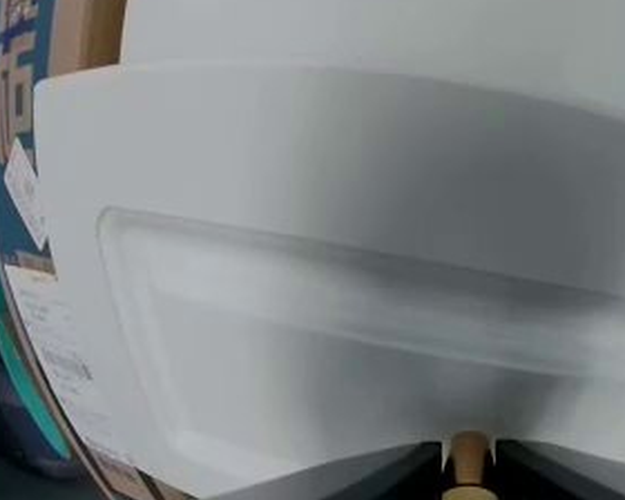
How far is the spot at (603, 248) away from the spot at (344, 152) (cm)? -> About 11 centimetres
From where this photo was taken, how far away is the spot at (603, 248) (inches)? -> About 4 inches
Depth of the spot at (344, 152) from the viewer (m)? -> About 0.14 metres
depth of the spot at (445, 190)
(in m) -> About 0.12 metres
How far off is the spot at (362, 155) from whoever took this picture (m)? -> About 0.13 metres
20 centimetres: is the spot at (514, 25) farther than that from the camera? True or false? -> False
